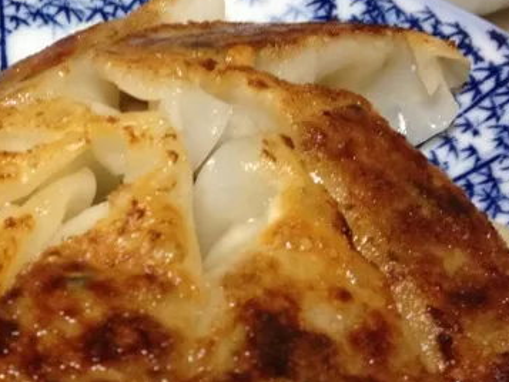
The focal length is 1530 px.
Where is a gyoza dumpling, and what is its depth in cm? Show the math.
Pixel: (340, 63)
Edge pixels: (134, 34), (459, 86)
Apparent size = sqrt((459 - 134)^2 + (86 - 34)^2) = 329 px
Physical size: about 7.5 cm
Distance from the camera = focal length * physical size / apparent size = 1530 * 7.5 / 329 = 34.9 cm
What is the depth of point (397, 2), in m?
0.380
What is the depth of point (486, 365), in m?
0.293
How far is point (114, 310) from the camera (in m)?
0.280
